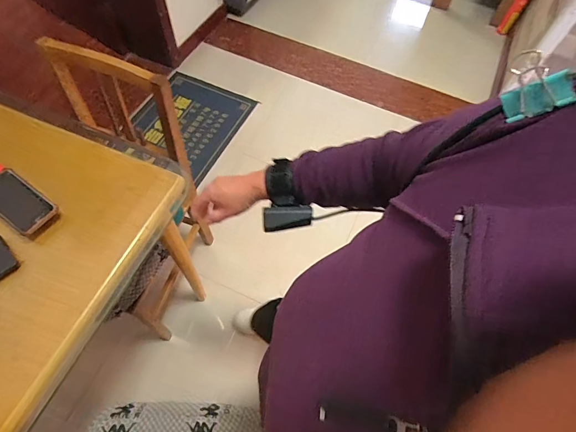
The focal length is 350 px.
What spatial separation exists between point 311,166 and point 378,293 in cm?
25.1

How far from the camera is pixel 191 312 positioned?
1.322 metres

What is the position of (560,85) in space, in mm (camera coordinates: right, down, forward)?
(143, -69, 185)

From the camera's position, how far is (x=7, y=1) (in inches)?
72.95

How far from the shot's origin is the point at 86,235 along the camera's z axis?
0.627 meters

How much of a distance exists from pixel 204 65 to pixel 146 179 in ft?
4.748

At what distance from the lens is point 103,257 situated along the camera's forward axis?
2.008 ft

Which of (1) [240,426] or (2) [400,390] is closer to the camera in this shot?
(2) [400,390]

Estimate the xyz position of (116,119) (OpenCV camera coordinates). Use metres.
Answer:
(-0.465, -0.261, 0.957)

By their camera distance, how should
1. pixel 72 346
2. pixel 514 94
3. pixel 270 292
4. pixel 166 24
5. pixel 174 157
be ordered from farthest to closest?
1. pixel 166 24
2. pixel 270 292
3. pixel 174 157
4. pixel 72 346
5. pixel 514 94

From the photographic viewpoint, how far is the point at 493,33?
2307mm

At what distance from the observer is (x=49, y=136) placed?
702 millimetres

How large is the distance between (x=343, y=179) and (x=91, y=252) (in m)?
0.457

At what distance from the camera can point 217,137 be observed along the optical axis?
1.737 m

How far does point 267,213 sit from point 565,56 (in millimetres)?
1713

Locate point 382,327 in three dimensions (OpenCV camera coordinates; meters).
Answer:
(0.063, 0.074, 0.234)

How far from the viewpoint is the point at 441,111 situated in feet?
6.172

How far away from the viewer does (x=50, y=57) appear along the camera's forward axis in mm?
840

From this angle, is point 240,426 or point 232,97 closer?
point 240,426

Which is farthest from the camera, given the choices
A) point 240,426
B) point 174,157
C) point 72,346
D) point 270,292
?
point 270,292

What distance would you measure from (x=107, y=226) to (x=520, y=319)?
646mm

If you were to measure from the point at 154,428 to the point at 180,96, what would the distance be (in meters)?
1.487
